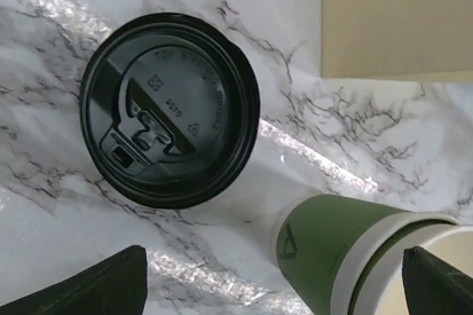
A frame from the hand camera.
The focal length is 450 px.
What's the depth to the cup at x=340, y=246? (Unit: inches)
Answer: 8.3in
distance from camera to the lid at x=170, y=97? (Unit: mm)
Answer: 226mm
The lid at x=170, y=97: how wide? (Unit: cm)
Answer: 8.9cm
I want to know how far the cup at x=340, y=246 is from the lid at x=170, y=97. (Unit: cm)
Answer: 11.3cm
